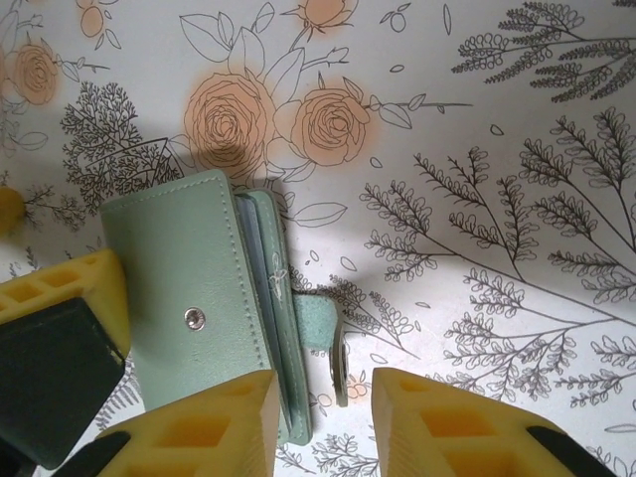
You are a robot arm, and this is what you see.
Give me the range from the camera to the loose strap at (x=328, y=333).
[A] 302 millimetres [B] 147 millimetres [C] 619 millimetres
[B] 147 millimetres
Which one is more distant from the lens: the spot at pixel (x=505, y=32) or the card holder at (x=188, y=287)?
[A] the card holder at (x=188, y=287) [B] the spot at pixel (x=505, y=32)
[A] the card holder at (x=188, y=287)
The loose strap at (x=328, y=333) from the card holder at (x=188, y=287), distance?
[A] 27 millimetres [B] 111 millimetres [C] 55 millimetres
[C] 55 millimetres
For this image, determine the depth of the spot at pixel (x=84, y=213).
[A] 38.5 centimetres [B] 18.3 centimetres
[B] 18.3 centimetres
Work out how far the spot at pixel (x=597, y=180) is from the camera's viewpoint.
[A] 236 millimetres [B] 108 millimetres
[B] 108 millimetres
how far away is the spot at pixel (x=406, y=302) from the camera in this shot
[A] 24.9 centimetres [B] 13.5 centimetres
[B] 13.5 centimetres
